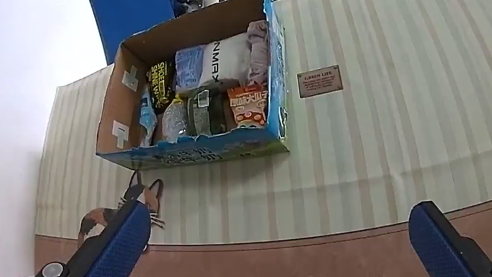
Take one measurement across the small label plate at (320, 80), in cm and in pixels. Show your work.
Physical size ≈ 8.2 cm
Opposite edges: (298, 86), (340, 77)
Apparent size = sqrt((340 - 298)^2 + (86 - 77)^2) = 43 px
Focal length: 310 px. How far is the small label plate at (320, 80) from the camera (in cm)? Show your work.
Distance = focal length * physical size / apparent size = 310 * 8.2 / 43 = 59.1 cm
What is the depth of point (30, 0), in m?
0.754
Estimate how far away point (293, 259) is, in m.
0.477
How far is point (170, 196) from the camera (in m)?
0.602
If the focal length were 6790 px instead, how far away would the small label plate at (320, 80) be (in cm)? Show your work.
Distance = focal length * physical size / apparent size = 6790 * 8.2 / 43 = 1294.8 cm
